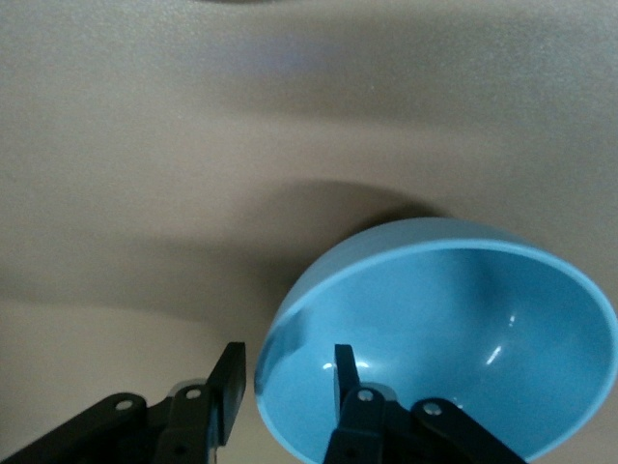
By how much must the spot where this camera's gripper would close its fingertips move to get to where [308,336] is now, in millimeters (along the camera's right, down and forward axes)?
(9, -13, 17)

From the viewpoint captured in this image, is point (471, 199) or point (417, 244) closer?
point (417, 244)

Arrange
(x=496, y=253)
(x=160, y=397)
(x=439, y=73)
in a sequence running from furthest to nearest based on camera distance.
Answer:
(x=160, y=397) > (x=496, y=253) > (x=439, y=73)

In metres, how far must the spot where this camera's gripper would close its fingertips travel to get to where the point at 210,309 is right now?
0.057

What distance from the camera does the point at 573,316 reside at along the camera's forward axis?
143 millimetres

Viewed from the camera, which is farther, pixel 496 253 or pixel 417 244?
pixel 496 253

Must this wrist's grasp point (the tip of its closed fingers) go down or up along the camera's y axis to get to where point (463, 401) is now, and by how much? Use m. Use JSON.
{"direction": "down", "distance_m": 0.019}

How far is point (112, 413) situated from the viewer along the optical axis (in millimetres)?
105

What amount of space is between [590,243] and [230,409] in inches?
6.86

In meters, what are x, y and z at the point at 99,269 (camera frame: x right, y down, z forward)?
(-0.104, 0.016, 0.182)

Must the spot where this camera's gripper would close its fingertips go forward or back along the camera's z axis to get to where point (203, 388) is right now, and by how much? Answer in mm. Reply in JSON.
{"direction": "back", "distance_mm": 41}

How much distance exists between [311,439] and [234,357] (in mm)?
58

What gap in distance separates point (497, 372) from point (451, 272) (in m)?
0.053

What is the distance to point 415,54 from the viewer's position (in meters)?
0.135

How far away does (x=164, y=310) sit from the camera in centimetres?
19.4

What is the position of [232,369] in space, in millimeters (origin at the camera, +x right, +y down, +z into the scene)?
(-30, 50, 141)

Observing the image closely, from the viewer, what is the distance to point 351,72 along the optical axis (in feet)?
0.455

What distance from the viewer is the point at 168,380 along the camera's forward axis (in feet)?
0.723

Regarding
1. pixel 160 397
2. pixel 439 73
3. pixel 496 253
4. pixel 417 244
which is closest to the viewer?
pixel 417 244

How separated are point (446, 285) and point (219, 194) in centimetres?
11.3

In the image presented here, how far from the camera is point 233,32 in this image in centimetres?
13.3

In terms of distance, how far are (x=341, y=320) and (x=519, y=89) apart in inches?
4.94

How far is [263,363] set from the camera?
13.4 cm

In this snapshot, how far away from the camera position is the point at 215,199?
0.538 ft

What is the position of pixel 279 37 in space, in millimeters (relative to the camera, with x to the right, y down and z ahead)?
(-12, -71, 133)

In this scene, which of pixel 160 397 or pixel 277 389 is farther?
pixel 160 397

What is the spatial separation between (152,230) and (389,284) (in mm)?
114
